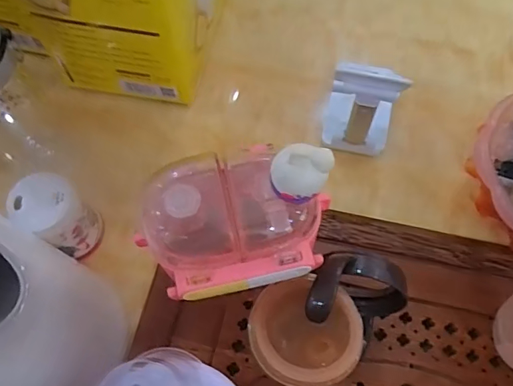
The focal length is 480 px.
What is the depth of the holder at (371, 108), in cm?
45.9
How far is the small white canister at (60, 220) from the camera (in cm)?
43.4
